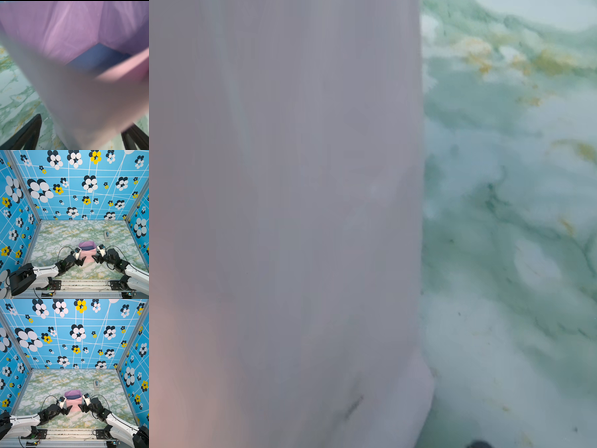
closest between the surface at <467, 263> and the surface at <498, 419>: surface at <498, 419>
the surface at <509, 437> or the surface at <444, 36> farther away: surface at <444, 36>
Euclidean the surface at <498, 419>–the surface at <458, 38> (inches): 8
